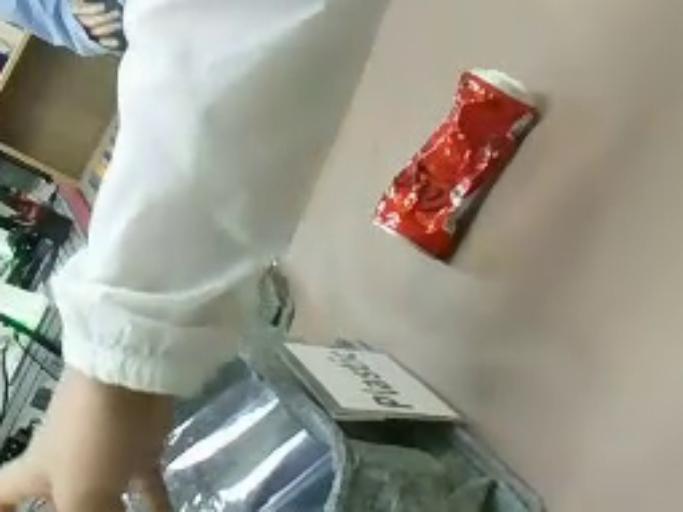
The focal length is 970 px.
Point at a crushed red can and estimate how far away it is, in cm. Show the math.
Location: (429, 202)
Endpoints: (408, 239), (510, 78)
Span in pixels = sqrt((510 - 408)**2 + (239 - 78)**2) = 191 px
Real span ~ 12.1 cm
Depth = focal length * real span / span in pixels = 970 * 12.1 / 191 = 61.5 cm
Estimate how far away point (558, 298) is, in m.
0.508
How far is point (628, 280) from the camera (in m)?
0.464
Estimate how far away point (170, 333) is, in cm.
42.6
